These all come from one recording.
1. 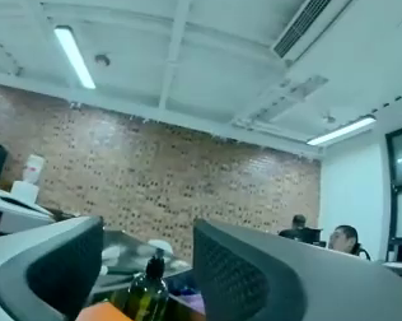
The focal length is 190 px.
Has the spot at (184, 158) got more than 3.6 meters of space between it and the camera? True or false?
True
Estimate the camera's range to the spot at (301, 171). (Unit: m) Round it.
5.4
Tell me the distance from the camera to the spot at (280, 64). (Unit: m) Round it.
2.8
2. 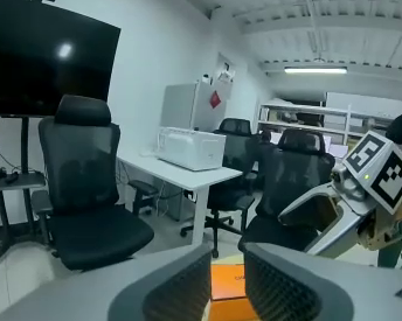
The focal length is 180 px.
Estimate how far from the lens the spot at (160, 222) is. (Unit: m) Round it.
2.5
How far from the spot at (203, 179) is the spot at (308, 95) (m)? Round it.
6.2
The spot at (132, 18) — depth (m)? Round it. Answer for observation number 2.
2.0
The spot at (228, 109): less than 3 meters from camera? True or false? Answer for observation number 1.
False
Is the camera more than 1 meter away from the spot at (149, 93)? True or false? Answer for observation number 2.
True
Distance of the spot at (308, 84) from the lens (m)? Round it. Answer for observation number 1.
3.2
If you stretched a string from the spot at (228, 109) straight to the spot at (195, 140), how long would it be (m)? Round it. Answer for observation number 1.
1.1
